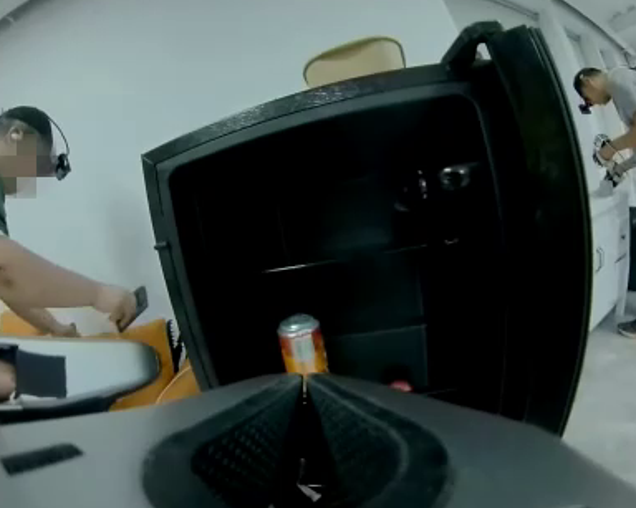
closer: the orange drink can at (300, 343) or point (428, 71):
point (428, 71)
point (128, 206) camera depth:
86.0 centimeters
the orange drink can at (300, 343) to point (472, 162) straight line:
29.7 centimeters
point (85, 366) to point (391, 50) straight line:
33.2 centimeters
point (391, 50) depth from viewpoint:
19.7 centimeters
point (189, 62) distance from viewpoint:
83.3 centimeters
